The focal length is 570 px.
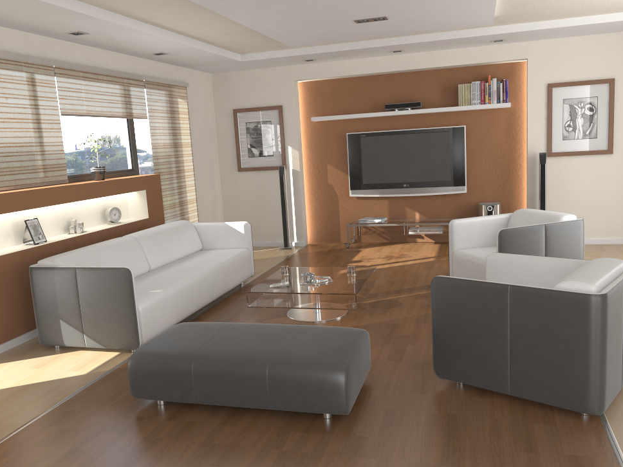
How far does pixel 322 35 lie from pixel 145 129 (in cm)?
255

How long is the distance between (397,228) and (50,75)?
188 inches

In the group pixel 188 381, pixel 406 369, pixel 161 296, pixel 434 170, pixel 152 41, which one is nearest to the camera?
pixel 188 381

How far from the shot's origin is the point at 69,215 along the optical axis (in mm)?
5516

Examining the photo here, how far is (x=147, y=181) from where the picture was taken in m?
6.35

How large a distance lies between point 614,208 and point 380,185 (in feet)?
9.62

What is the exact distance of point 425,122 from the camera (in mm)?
7672

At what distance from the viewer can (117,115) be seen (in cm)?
599

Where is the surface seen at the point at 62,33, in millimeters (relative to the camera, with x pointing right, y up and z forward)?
(-2154, 1731, 4940)

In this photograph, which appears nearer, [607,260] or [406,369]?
[607,260]

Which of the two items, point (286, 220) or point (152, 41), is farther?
point (286, 220)

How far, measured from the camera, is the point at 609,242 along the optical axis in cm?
704

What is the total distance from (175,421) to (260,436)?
529 mm

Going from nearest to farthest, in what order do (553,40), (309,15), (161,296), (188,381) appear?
(188,381)
(161,296)
(309,15)
(553,40)

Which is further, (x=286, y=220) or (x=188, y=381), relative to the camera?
(x=286, y=220)

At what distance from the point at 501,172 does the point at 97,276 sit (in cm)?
540

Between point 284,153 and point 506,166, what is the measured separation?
3.00m

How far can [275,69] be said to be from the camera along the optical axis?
788cm

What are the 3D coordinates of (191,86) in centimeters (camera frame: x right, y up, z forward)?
(-159, 195, 757)

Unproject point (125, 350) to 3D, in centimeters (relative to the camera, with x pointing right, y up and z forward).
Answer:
(-138, -88, 425)

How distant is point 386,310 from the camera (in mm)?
4867

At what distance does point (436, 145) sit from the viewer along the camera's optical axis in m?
7.60

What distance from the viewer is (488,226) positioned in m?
5.44
